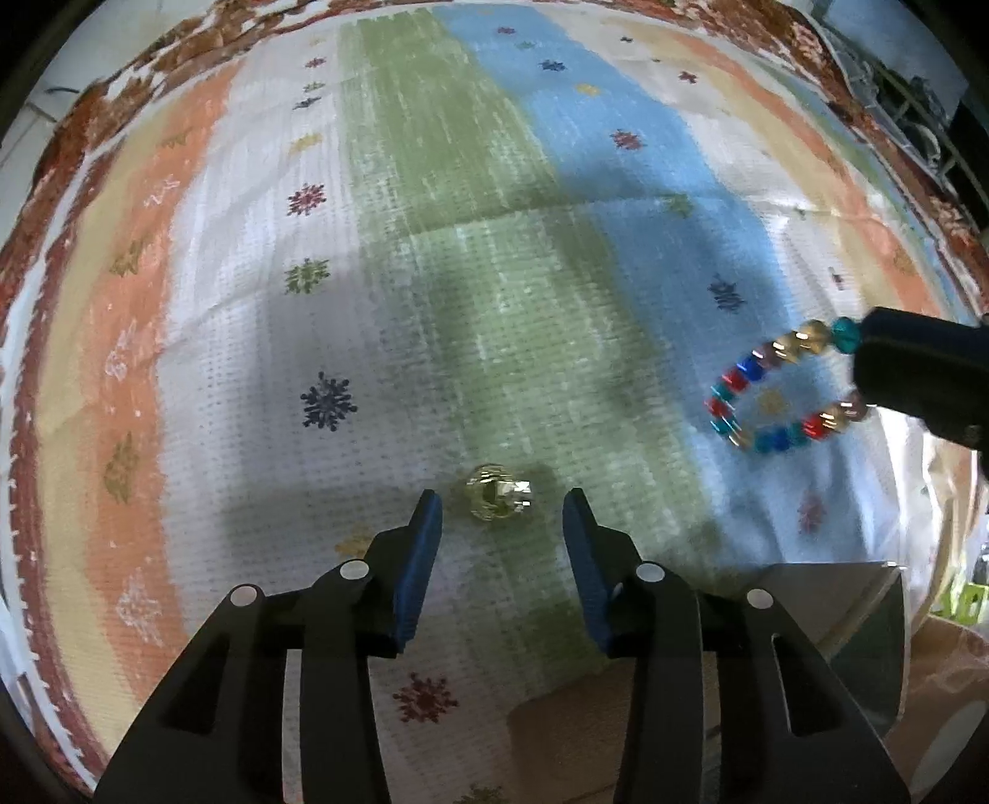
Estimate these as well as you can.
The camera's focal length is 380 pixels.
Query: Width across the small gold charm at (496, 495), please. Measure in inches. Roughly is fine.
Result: Looks like 1 inch.
